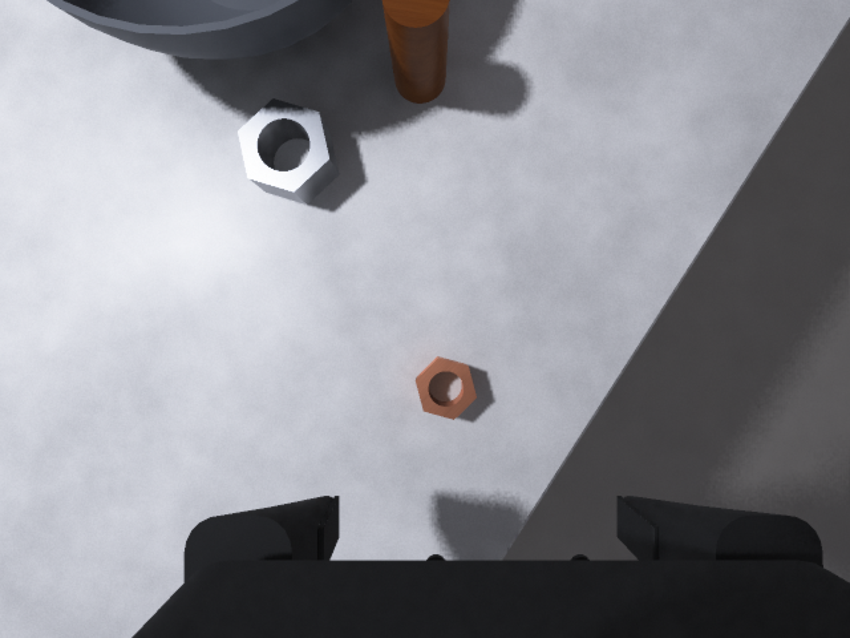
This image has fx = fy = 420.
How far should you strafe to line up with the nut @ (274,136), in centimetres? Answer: 9.2 cm to the left
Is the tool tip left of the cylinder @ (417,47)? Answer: nope
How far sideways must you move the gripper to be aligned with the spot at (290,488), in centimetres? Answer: 8.6 cm to the left
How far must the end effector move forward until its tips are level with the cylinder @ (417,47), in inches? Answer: 0.4 in
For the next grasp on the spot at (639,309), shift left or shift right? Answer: right
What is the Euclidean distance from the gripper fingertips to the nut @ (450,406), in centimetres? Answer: 5.3 cm
